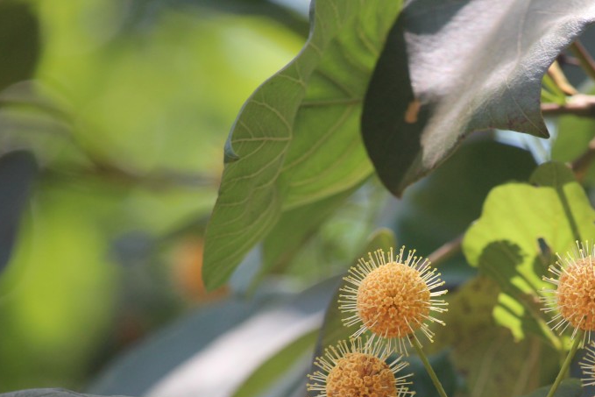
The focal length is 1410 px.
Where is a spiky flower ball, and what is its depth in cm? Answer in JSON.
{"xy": [393, 296], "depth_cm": 33.0}
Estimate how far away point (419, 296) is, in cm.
33.2
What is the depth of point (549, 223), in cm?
36.9
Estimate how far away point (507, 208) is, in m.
0.372
